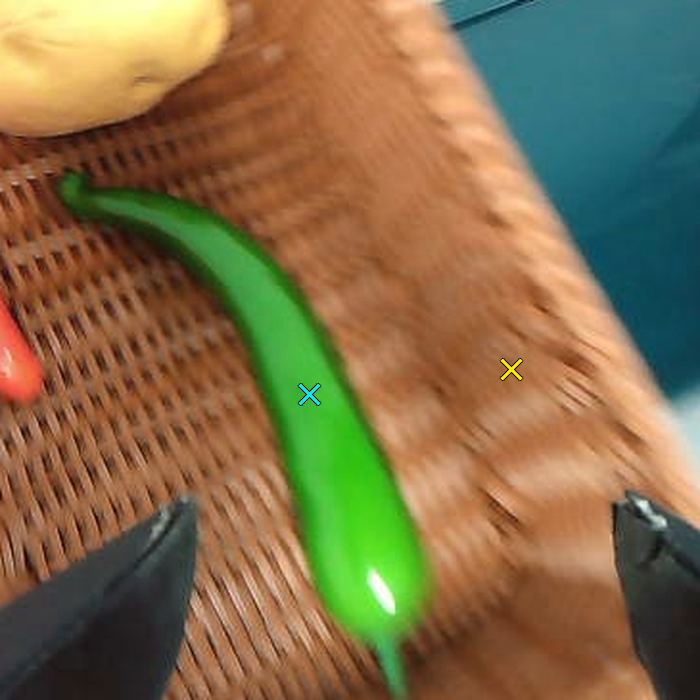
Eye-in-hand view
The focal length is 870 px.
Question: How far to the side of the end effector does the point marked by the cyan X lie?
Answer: Approximately 2.7 centimeters left.

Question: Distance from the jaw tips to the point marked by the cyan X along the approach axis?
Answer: Around 9.7 centimeters forward.

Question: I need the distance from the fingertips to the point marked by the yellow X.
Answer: That's about 11.9 centimeters.

